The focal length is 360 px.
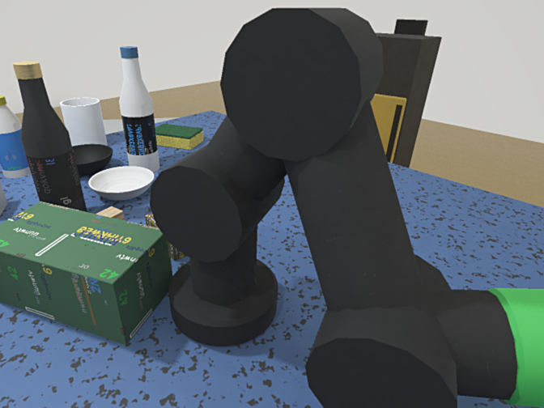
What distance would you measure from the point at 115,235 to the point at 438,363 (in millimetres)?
313

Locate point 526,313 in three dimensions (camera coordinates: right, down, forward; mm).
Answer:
(155, 67, 231)

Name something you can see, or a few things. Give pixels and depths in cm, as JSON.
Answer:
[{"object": "sponge", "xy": [178, 136], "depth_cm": 81.7}, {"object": "bottle", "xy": [6, 138], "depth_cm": 62.5}, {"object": "box", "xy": [77, 268], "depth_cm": 32.4}, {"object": "mug", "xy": [83, 121], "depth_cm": 75.5}]

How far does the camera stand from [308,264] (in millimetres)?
480

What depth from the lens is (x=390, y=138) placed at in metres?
1.784

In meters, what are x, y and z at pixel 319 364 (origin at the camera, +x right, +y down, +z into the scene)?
(0.030, 0.105, 0.238)

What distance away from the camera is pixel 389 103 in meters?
1.733

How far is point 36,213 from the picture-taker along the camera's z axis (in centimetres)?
40.4

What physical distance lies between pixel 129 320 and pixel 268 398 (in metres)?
0.151

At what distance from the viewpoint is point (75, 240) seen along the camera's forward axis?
36.1 cm

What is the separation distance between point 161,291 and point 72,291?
0.311 ft

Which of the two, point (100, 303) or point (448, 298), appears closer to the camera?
point (448, 298)

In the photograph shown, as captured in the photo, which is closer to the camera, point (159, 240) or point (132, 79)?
point (159, 240)

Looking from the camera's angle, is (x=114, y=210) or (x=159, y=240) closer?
(x=159, y=240)

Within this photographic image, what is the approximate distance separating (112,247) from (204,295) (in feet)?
0.347

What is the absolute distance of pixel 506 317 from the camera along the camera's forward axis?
0.766 feet

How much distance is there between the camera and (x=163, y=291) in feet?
1.323

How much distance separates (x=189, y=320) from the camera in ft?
1.128
